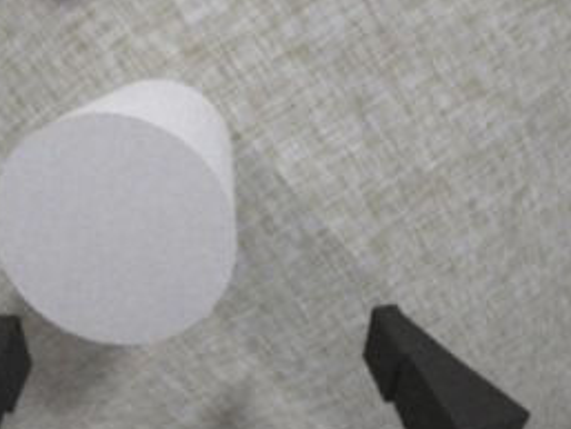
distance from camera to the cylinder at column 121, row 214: 91mm
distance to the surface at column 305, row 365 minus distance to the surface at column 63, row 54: 60mm
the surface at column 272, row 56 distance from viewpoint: 154mm
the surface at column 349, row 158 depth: 171mm
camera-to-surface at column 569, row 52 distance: 166mm
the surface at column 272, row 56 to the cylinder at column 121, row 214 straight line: 88mm
